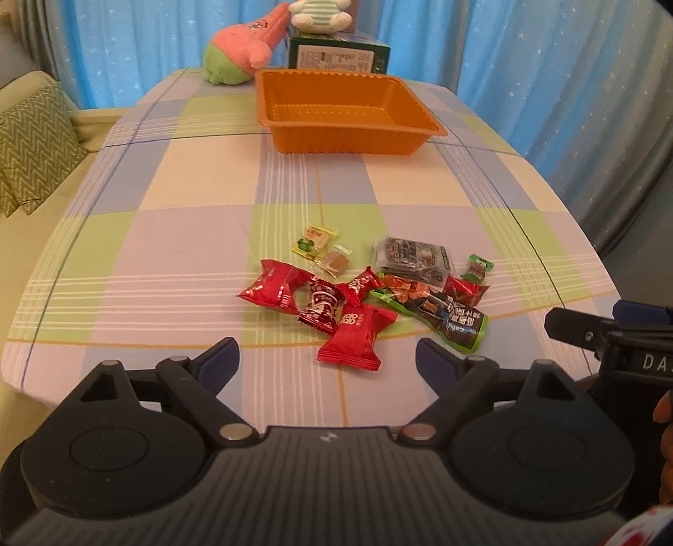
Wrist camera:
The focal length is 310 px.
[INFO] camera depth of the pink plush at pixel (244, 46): 51.1 centimetres.
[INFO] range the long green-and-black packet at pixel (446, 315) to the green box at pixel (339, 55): 52.5 centimetres.
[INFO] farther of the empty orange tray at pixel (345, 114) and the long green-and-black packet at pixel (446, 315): The empty orange tray.
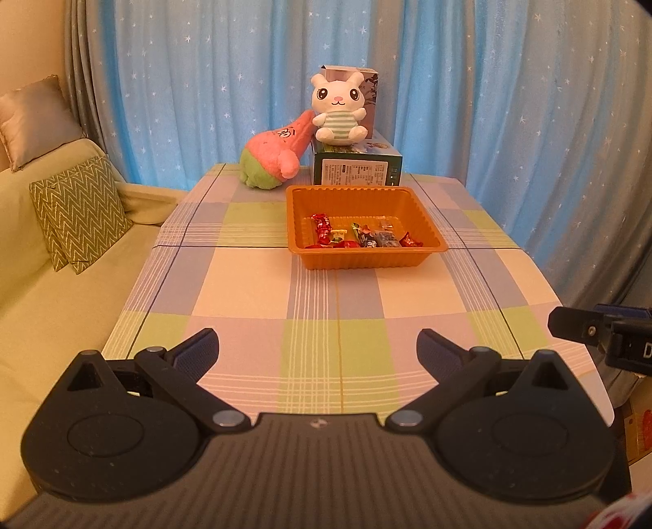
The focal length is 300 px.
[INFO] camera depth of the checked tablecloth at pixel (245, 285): 48.2 centimetres.
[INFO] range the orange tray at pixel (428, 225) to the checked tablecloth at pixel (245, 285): 34.3 centimetres.
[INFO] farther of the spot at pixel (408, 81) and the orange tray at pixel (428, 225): The spot at pixel (408, 81).
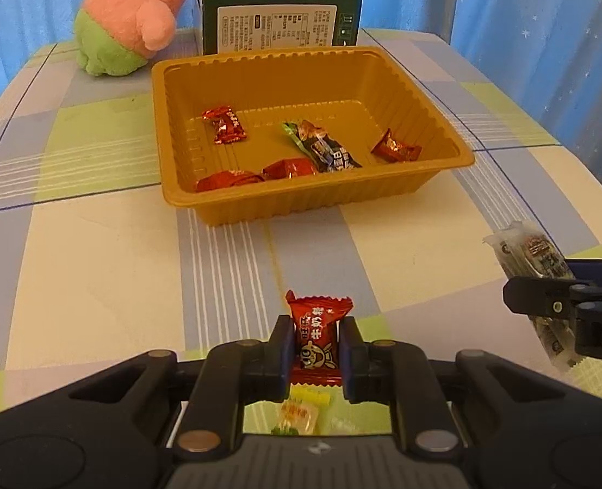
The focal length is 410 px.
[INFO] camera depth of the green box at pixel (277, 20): 43.9 centimetres.
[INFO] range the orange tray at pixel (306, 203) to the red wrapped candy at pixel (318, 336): 20.9 centimetres.
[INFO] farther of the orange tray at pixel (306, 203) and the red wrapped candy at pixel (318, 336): The orange tray.
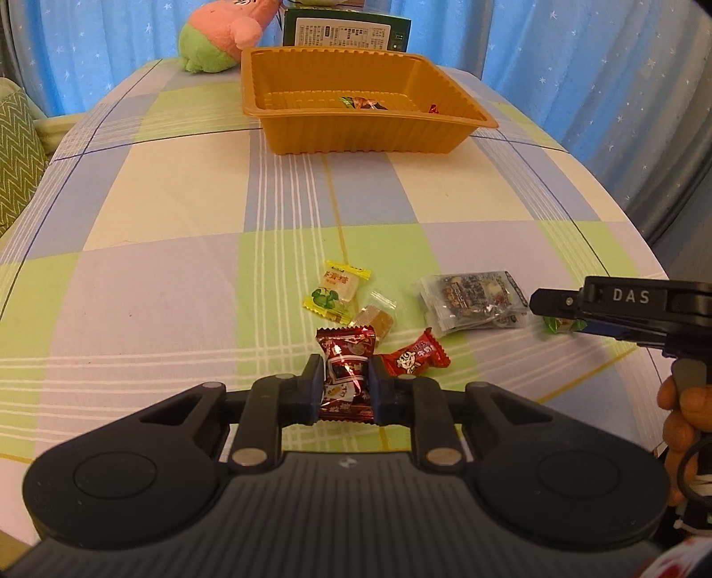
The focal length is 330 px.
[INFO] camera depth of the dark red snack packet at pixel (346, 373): 14.5 centimetres.
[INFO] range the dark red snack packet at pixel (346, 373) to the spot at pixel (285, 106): 36.0 centimetres.
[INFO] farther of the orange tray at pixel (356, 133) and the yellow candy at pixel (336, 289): The orange tray.
